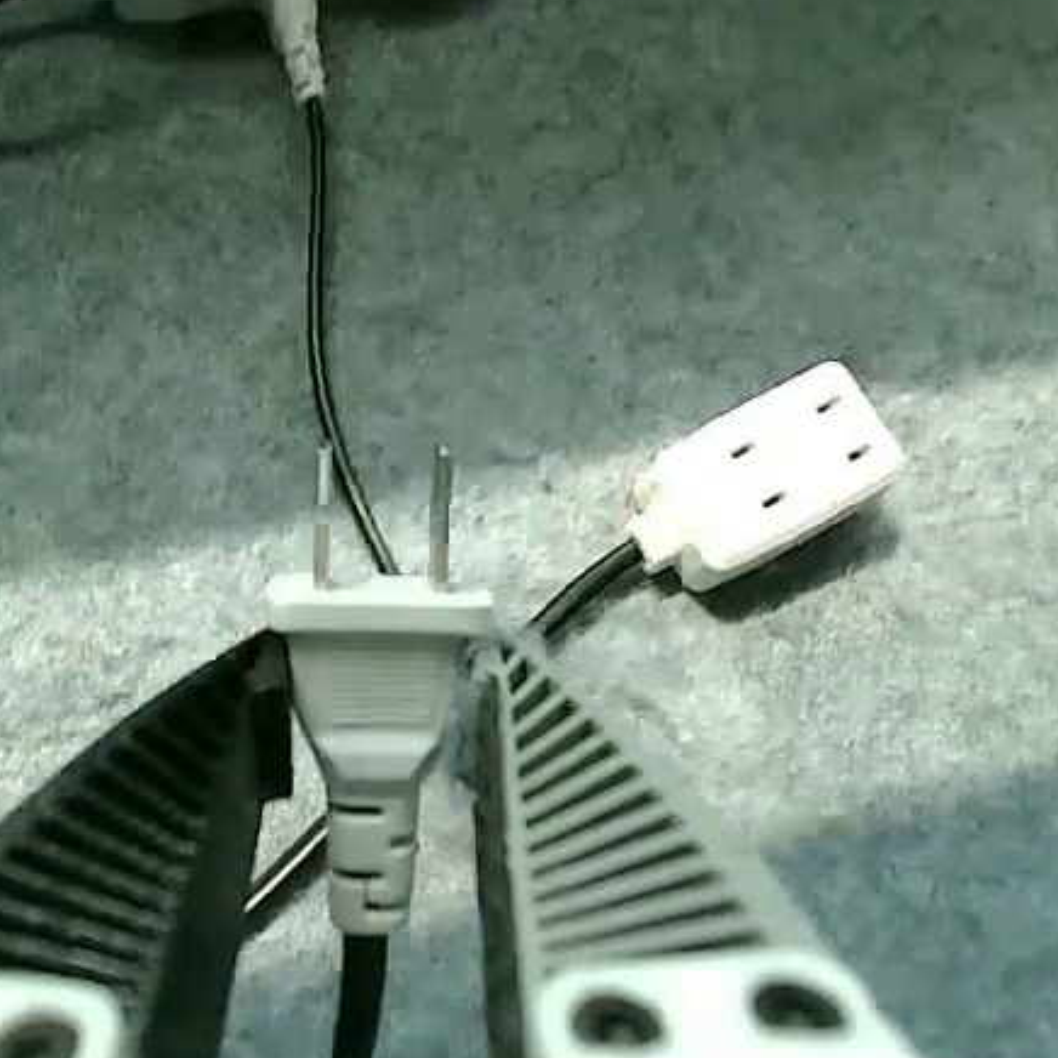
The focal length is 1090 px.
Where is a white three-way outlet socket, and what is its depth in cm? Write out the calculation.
Pixel: (768, 474)
Edges: (638, 549), (876, 413)
Size in the image = √((876 - 638)² + (549 - 413)²) = 274 px
True size ≈ 5.8 cm
Distance from the camera = focal length × true size / size in the image = 1090 × 5.8 / 274 = 23.1 cm
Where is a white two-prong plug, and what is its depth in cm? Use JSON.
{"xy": [374, 666], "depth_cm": 11.9}
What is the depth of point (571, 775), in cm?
9.8
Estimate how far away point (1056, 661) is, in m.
0.241
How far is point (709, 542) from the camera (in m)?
0.226
